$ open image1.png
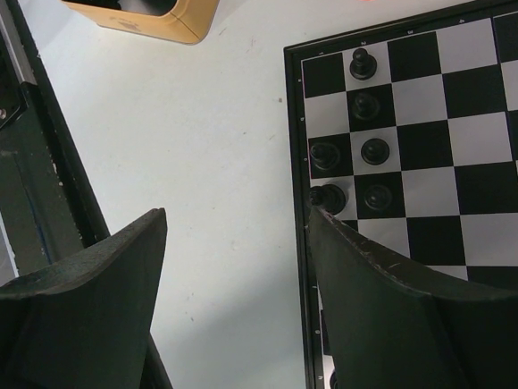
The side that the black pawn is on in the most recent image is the right.
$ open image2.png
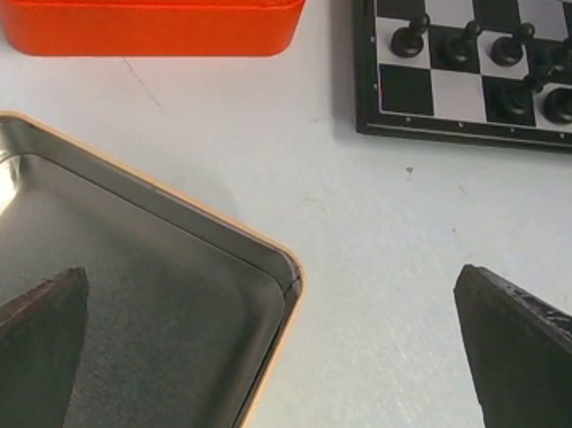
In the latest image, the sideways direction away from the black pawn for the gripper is left.
